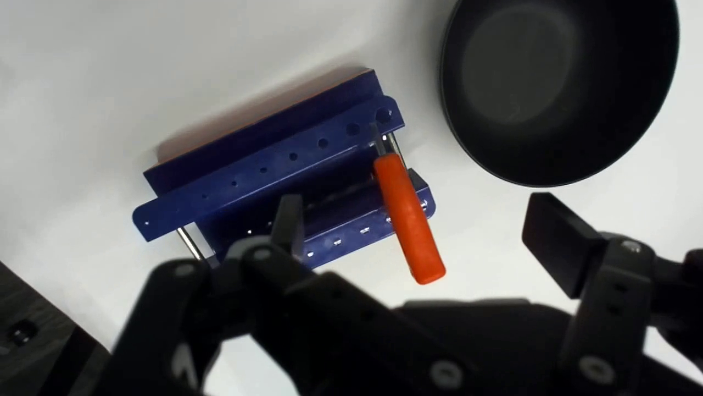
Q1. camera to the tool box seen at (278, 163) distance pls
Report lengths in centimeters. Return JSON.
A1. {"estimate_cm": 29.3}

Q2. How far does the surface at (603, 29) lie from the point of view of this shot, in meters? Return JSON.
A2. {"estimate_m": 0.320}

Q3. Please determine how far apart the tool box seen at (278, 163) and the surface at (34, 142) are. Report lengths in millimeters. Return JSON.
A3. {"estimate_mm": 219}

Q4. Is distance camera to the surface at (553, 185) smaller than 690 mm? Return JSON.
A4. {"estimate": true}

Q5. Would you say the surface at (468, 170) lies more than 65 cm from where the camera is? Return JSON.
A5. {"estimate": false}

